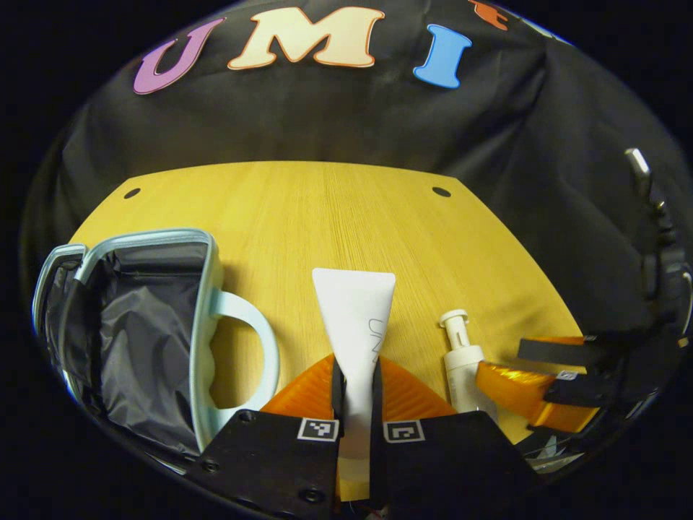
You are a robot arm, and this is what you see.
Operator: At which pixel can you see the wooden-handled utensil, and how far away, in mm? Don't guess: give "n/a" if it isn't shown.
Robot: n/a
Operator: Where in the image can you see the wooden table? Don't guess: give "n/a" if it isn't shown.
Robot: (336, 217)
Operator: what is distance of the point at (351, 146) to the camera
Robot: 578 millimeters.
Operator: Point to a white tube, then give the depth in mm. Don't guess: give "n/a" if it isn't shown.
Robot: (355, 318), 136 millimeters
